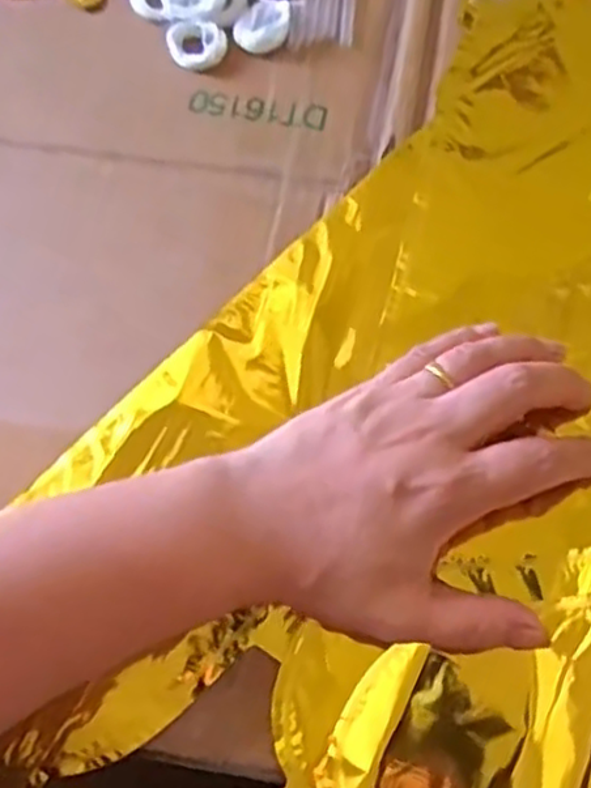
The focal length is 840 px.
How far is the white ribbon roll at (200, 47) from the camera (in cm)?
38.7
